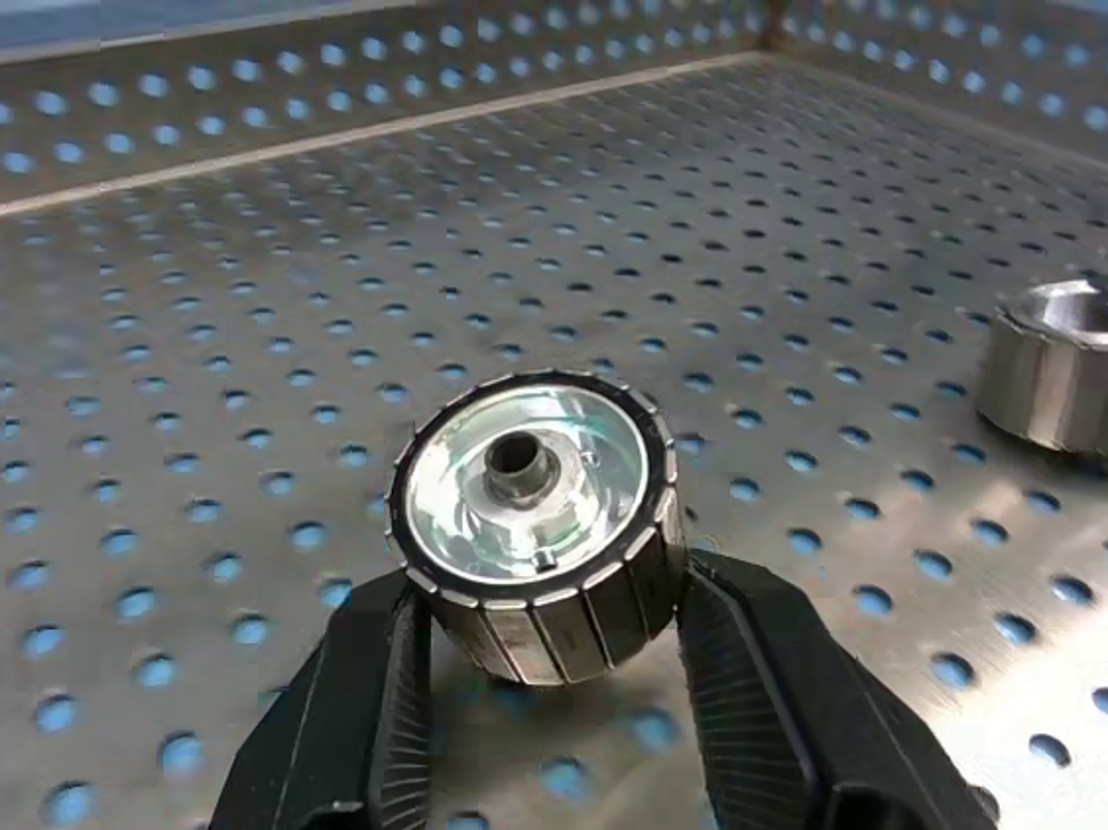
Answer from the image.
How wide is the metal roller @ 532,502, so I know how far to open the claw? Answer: 0.034 metres
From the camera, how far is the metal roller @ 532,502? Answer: 0.093 metres
